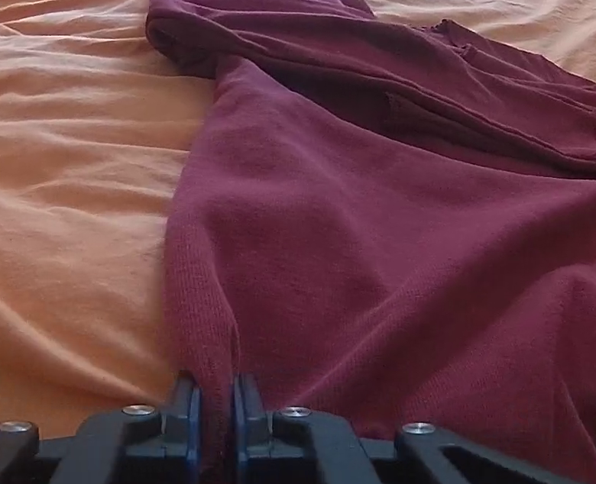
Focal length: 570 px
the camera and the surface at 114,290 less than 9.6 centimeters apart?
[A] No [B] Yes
[A]

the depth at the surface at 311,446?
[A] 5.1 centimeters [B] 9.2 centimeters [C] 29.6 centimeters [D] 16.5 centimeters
[B]

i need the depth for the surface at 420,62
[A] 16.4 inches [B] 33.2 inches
[A]

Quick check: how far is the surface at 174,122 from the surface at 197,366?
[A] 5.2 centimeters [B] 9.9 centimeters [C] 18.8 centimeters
[C]

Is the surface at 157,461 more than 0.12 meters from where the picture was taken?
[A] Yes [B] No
[B]

